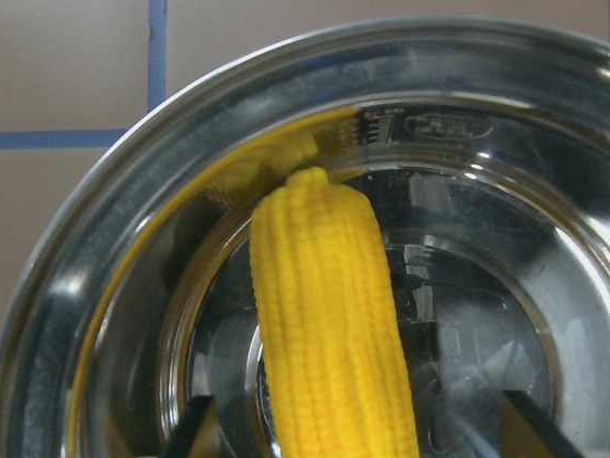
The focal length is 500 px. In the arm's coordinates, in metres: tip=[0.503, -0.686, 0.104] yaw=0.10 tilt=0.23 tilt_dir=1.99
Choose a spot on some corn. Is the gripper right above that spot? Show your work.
Corn: at (339, 382)
Where the gripper would land: (355, 405)
Error right in the image: about -0.005 m
Error up in the image: about 0.008 m
Image right, in the arm's axes = (cos(yaw), sin(yaw)) = (cos(0.10), sin(0.10)) = (0.995, 0.100)
Image up, in the arm's axes = (-sin(yaw), cos(yaw)) = (-0.100, 0.995)
Move = error right * image right + error up * image up = -0.005 * (0.995, 0.100) + 0.008 * (-0.100, 0.995) = (-0.006, 0.007) m
Target = tip + move = (0.503, -0.686) + (-0.006, 0.007) = (0.497, -0.679) m
Length of the move = sqrt((-0.006)^2 + 0.007^2) = 0.009 m
Lined up (within 0.02 m)? 0.009 < 0.02, so yes
